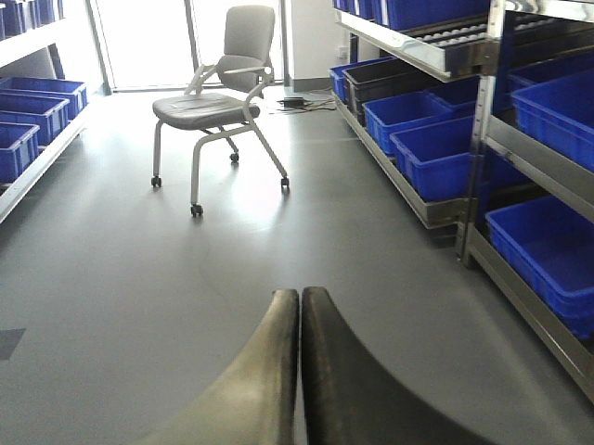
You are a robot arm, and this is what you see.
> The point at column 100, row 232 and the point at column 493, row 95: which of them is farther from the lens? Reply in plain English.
The point at column 100, row 232 sits farther back.
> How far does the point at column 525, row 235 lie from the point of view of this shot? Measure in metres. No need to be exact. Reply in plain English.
Roughly 1.5 m.
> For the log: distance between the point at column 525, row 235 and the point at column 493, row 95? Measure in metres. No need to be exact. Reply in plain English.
Looks like 0.5 m.
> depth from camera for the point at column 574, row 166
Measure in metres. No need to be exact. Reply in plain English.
Estimated at 1.1 m.
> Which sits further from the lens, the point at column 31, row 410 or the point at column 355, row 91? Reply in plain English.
My answer is the point at column 355, row 91.
